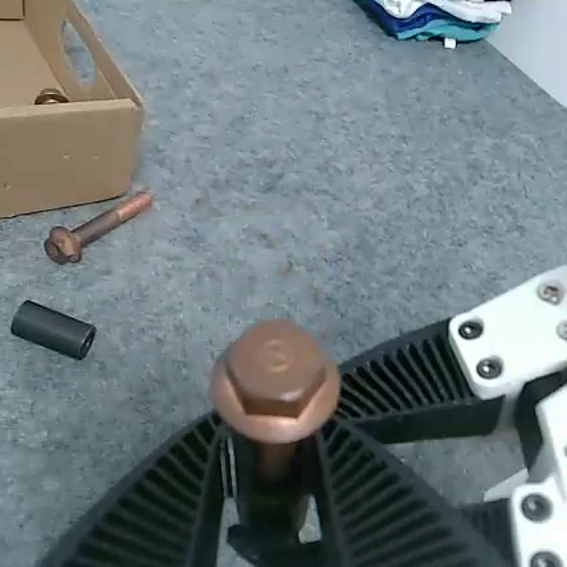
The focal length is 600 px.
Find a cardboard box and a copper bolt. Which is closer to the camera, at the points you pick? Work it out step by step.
Cardboard box: pixel (8, 158), depth ≈ 25.1 cm
Copper bolt: pixel (276, 383), depth ≈ 9.4 cm
Compare the depths: 9.4 < 25.1
Closer: copper bolt
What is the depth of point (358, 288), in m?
0.336
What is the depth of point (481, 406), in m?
0.121
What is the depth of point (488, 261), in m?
0.397
